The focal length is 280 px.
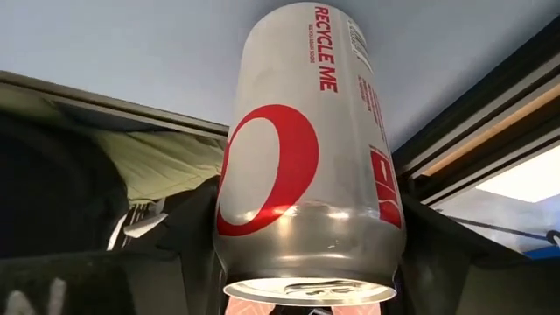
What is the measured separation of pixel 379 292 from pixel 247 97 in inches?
3.10

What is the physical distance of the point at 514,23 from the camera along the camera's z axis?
0.135m

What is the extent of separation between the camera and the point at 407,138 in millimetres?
219

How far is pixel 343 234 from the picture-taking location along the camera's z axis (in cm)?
7.6

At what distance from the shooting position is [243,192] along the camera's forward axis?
0.085m

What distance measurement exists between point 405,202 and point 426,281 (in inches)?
1.03

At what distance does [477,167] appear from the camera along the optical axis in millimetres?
223

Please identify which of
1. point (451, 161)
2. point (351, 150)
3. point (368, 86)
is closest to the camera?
point (351, 150)

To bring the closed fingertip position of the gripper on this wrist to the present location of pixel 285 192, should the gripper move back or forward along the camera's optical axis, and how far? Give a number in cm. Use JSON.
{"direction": "back", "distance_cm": 3.0}

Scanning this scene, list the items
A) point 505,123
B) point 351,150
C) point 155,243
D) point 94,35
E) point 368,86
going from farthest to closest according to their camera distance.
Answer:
point 505,123
point 94,35
point 368,86
point 351,150
point 155,243

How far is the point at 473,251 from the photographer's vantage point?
7.3cm

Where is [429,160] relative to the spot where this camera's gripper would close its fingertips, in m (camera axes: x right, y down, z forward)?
(0.102, -0.017, 0.108)

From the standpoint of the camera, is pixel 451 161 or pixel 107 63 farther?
pixel 451 161

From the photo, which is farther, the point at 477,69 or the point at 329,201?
the point at 477,69

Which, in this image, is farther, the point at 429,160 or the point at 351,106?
the point at 429,160

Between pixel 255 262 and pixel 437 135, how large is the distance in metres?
0.169

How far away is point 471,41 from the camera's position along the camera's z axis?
14.5 centimetres

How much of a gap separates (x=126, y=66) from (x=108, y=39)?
1.9cm

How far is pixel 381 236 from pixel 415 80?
0.124 metres

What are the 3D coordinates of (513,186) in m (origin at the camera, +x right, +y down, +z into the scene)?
(0.221, 0.026, 0.269)

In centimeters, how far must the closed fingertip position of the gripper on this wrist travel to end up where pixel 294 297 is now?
3.2

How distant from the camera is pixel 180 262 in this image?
78 millimetres

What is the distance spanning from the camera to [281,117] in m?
0.092

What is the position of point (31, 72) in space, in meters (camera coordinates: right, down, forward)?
(-0.168, -0.058, 0.188)

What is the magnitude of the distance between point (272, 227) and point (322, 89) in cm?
4.9

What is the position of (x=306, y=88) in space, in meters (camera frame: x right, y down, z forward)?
(0.008, -0.024, 0.097)

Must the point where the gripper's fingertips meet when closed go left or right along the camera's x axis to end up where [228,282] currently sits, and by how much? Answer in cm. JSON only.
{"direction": "left", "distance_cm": 2.6}
